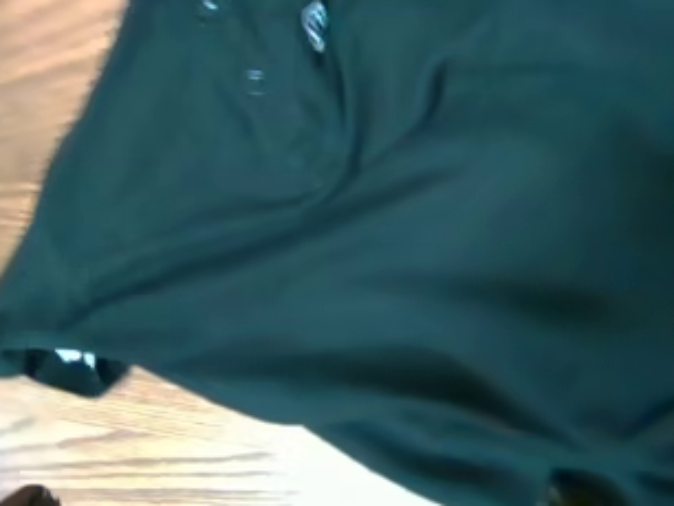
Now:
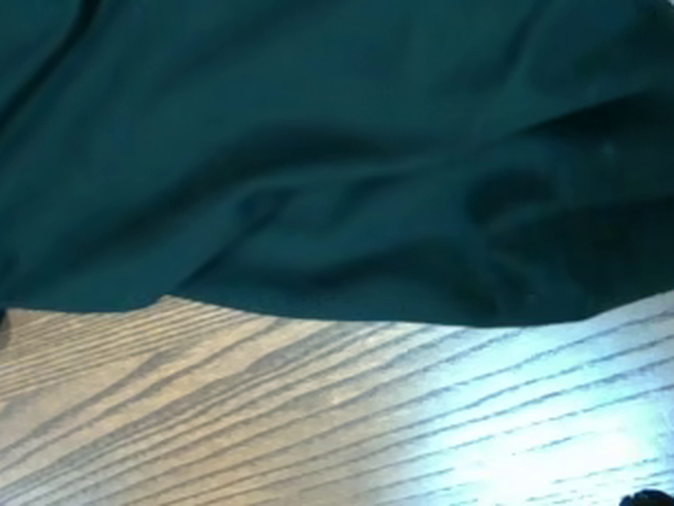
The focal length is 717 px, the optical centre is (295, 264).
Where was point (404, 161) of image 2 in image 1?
[521, 420]
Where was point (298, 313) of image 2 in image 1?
[401, 481]
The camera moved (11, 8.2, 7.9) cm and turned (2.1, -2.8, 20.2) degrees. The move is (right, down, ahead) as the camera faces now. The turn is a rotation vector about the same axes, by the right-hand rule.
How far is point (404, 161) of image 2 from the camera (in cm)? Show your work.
Same point in image 1: (521, 420)
Lens distortion: small
With the camera's turn undone = (521, 420) rotated by (-2.1, 2.8, -20.2) degrees = (607, 354)
Parallax in x = 607 − 404 = 203 px
Pixels from centre = 607 − 295 = 312 px
Depth = (focal length × move right − pixels from centre × move ahead) / parallax = (717 × 11 − 312 × 7.9) / 203 = (7887 − 2464.8) / 203 = 5422.2 / 203 = 26.7 cm
